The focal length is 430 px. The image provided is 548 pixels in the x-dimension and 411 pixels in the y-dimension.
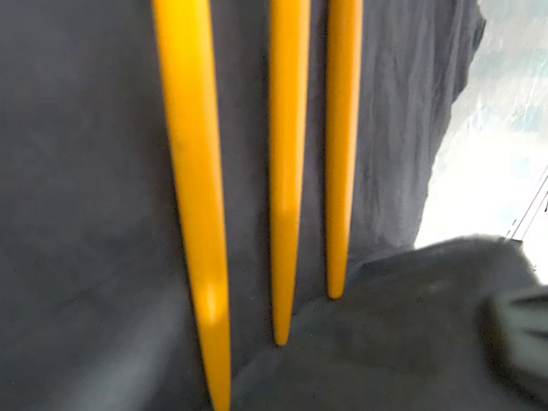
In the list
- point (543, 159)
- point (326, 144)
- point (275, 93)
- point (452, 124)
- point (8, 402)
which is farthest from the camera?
point (543, 159)

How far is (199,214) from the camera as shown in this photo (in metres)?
0.071

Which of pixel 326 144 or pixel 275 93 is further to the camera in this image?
pixel 326 144

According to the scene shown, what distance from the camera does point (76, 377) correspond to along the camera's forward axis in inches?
2.41

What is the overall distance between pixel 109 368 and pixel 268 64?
61 millimetres

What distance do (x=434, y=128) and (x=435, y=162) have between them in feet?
0.074

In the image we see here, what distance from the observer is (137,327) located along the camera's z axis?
7.0 centimetres

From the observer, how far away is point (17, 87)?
5.1 cm

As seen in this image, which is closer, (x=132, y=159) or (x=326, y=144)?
(x=132, y=159)

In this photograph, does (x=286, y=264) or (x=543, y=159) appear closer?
(x=286, y=264)

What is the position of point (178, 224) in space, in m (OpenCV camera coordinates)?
(-0.017, 0.003, 0.075)

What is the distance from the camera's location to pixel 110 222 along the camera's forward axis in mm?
64

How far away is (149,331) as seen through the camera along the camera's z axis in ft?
0.236

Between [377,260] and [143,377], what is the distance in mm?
87

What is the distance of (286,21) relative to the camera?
0.083 m

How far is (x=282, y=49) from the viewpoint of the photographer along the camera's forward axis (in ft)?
0.278

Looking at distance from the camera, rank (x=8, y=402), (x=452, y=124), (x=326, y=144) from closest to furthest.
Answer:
1. (x=8, y=402)
2. (x=326, y=144)
3. (x=452, y=124)

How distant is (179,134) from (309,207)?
5.2cm

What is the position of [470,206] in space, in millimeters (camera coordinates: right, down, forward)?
(112, 2, 265)

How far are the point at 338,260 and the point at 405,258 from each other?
0.023m

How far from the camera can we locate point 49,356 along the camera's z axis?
5.7cm

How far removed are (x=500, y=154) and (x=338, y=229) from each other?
23.4 centimetres

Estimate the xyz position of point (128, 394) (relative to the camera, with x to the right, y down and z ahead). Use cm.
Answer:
(-2.5, 3.1, 7.0)
